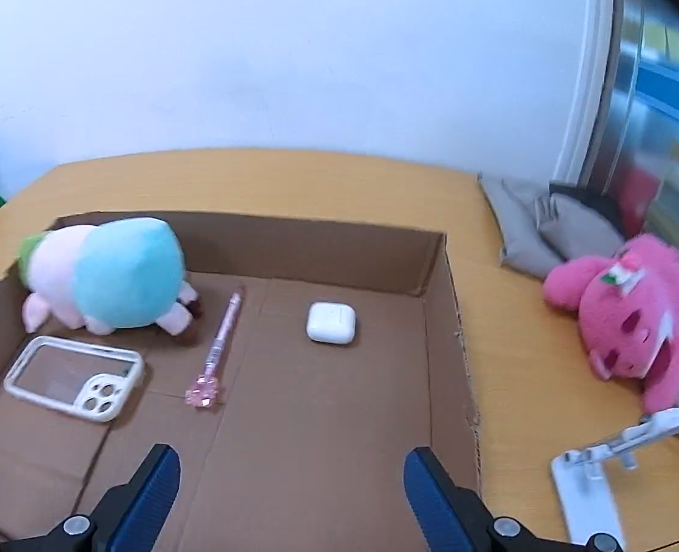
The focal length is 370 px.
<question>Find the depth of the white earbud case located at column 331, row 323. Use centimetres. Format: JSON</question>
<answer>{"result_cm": 33.4}</answer>
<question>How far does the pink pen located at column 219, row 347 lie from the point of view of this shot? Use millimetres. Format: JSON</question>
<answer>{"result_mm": 313}</answer>
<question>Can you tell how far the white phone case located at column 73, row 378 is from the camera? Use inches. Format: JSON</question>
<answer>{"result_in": 10.6}</answer>
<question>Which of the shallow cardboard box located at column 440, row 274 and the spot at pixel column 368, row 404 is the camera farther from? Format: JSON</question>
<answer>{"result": "shallow cardboard box located at column 440, row 274"}</answer>
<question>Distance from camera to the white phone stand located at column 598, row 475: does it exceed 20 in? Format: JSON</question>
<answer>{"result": false}</answer>
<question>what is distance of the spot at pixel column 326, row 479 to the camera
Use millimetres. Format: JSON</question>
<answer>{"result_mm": 234}</answer>
